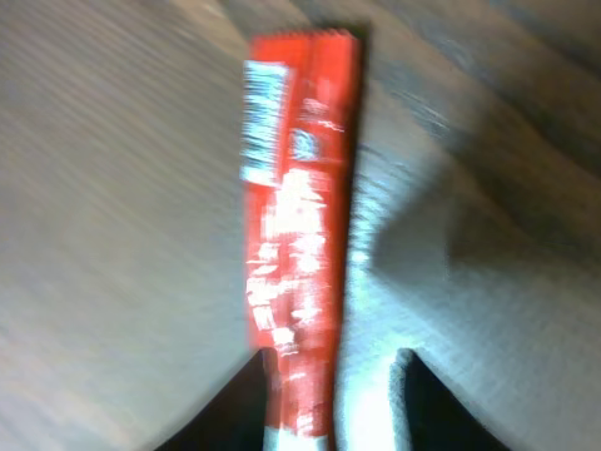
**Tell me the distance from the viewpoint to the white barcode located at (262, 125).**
115mm

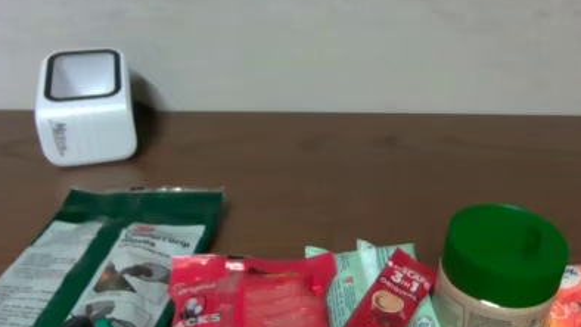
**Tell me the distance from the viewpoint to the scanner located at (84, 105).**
483mm

